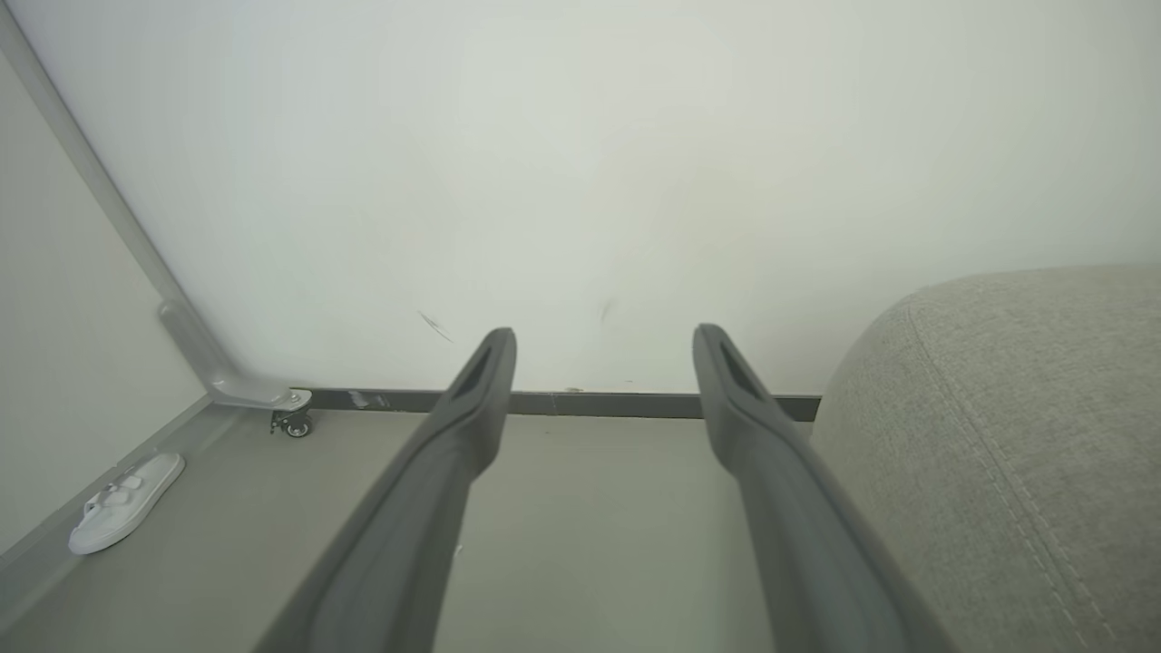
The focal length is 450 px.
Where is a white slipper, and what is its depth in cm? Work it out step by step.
Location: (122, 502)
Edges: (111, 483), (141, 522)
Size in pixels = √((141 − 111)² + (522 − 483)²) = 49 px
True size ≈ 7.1 cm
Distance from the camera = focal length × true size / size in pixels = 450 × 7.1 / 49 = 65.2 cm
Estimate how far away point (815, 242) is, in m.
0.47
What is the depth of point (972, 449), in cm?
18.8
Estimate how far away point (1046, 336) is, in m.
0.20
